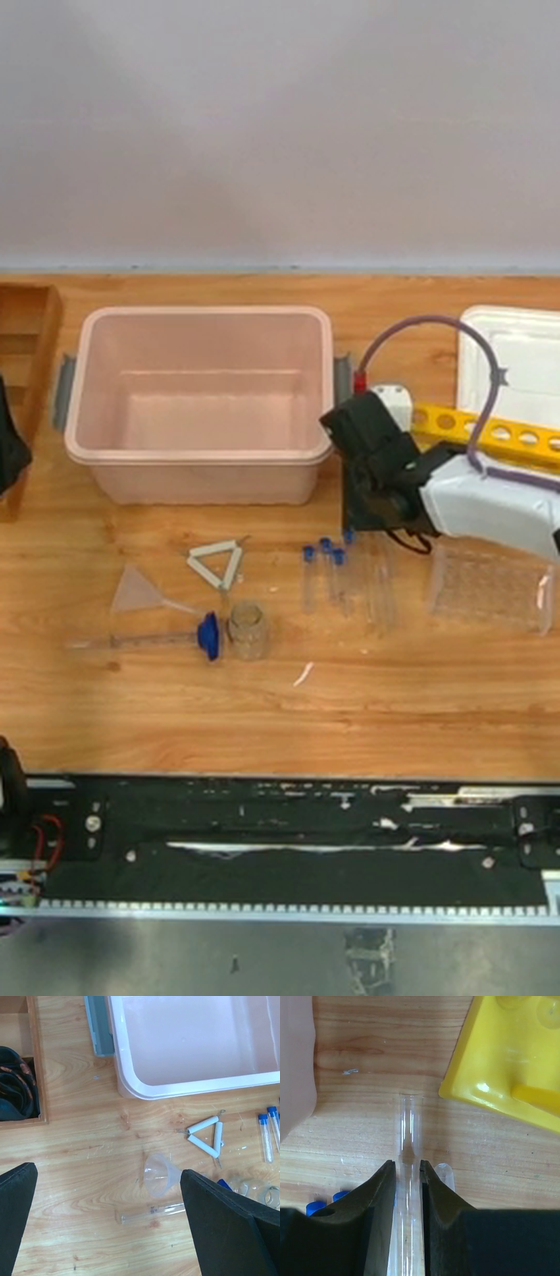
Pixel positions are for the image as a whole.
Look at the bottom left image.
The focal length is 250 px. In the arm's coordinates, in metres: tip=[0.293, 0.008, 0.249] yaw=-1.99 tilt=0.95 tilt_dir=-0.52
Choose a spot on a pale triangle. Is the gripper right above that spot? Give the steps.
Pale triangle: at (203, 1124)
Spot straight below the gripper: (87, 1161)
Gap right in the image ≈ 0.184 m
Gap up in the image ≈ 0.062 m
Image right, in the arm's axes = (cos(yaw), sin(yaw)) = (cos(-1.99), sin(-1.99)) = (-0.407, -0.913)
Image up, in the arm's axes = (-sin(yaw), cos(yaw)) = (0.913, -0.407)
Move = gap right × image right + gap up × image up = 0.184 × (-0.407, -0.913) + 0.062 × (0.913, -0.407) = (-0.018, -0.193) m
Goal = tip + move = (0.293, 0.008) + (-0.018, -0.193) = (0.275, -0.185) m
Length of the move = √((-0.018)² + (-0.193)²) = 0.194 m
Lined up (within 0.02 m)? 0.194 ≥ 0.02, so no
